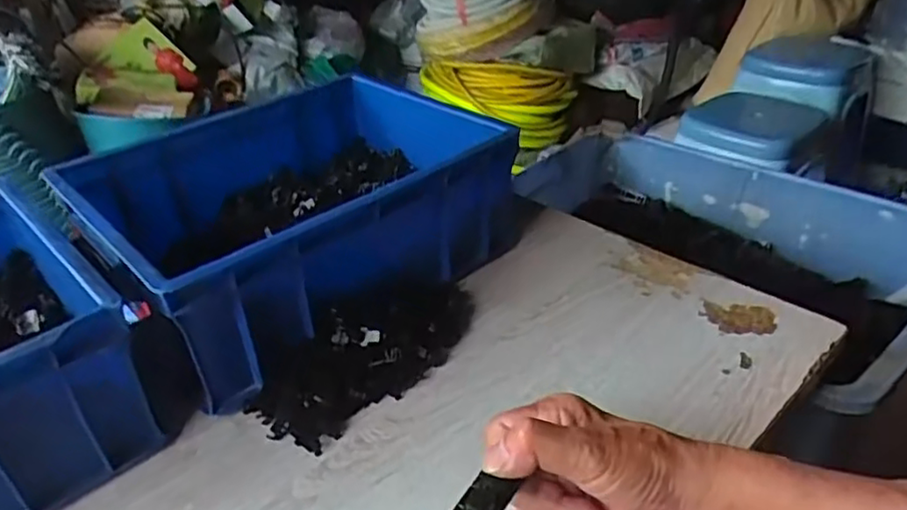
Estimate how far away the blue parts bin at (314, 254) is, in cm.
61.7
